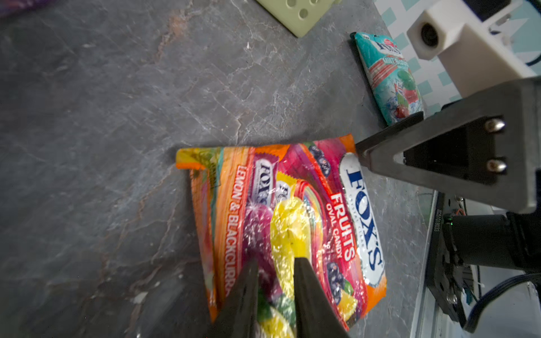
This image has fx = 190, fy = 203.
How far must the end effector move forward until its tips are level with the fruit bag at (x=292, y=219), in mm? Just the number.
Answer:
23
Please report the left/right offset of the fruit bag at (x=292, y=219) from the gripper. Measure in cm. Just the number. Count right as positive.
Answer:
+1.1
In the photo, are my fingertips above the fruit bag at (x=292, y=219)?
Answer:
no
